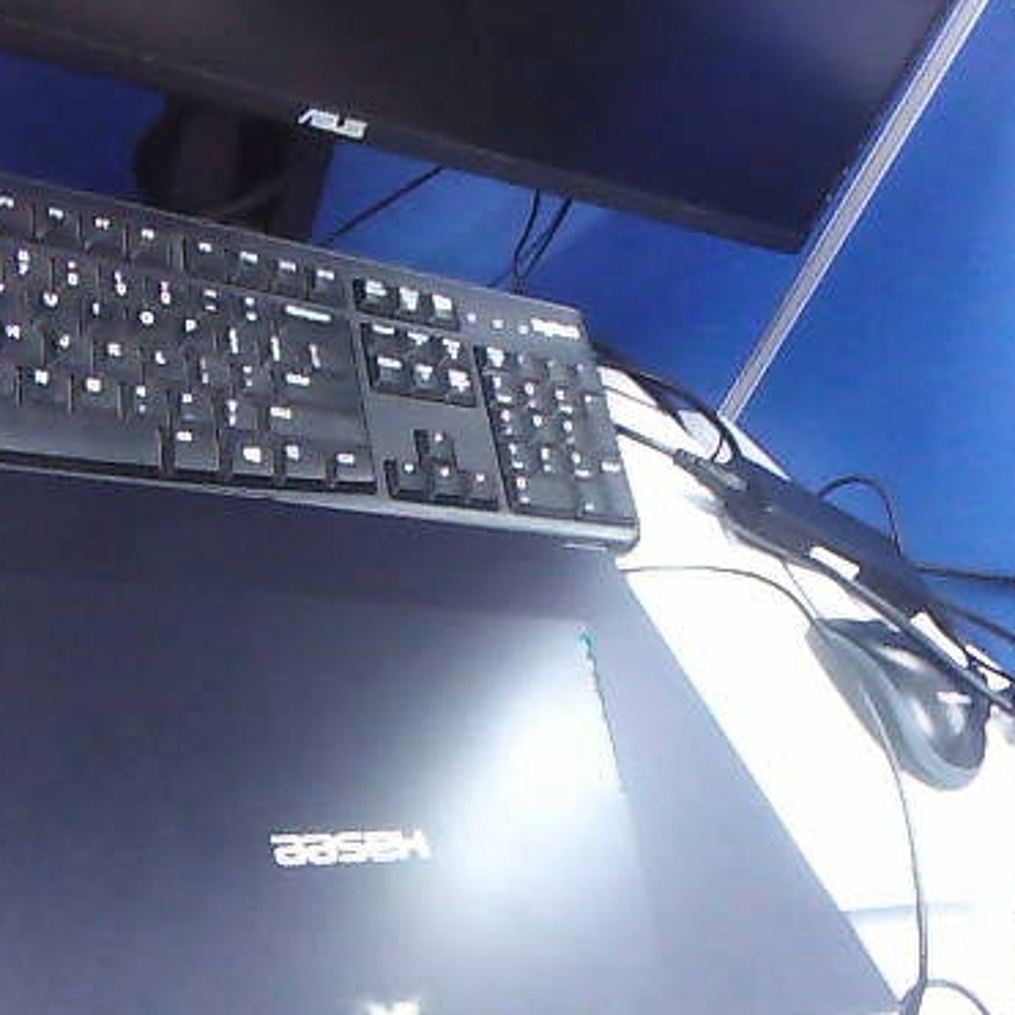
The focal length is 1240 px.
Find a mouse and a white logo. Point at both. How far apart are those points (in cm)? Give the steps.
Mouse: pixel (904, 696), depth ≈ 57.0 cm
White logo: pixel (296, 846), depth ≈ 34.8 cm
Offset across the image ≈ 24.0 cm
Depth offset = 57.0 - 34.8 = 22.2 cm
Distance = √(offset across the image² + depth offset²) = √(24.0² + 22.2²) = 32.7 cm
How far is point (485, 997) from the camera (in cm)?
33.6
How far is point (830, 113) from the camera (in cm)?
65.6
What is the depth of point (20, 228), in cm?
50.5
